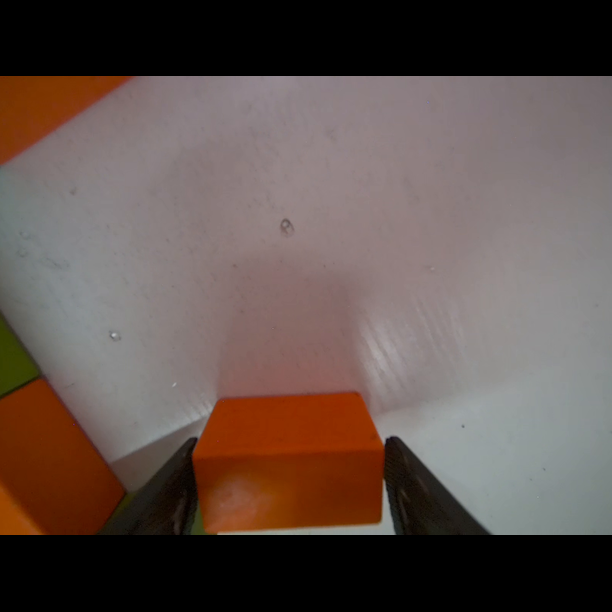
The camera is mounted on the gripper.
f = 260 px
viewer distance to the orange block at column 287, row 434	8 cm
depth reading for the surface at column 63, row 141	8 cm
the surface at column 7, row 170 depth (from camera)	8 cm
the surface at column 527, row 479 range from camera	12 cm
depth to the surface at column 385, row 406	11 cm
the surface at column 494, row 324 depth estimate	11 cm
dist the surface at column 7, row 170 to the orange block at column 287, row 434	12 cm
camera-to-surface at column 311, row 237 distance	9 cm
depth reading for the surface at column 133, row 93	8 cm
